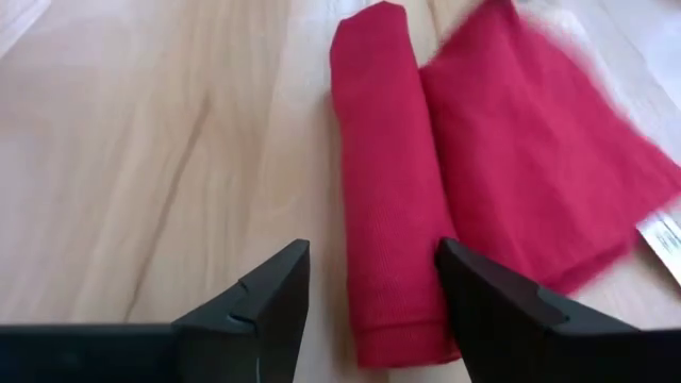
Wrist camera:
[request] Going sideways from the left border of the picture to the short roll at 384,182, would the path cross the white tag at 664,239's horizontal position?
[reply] no
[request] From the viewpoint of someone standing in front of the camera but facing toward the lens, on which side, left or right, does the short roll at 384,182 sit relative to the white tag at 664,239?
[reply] right
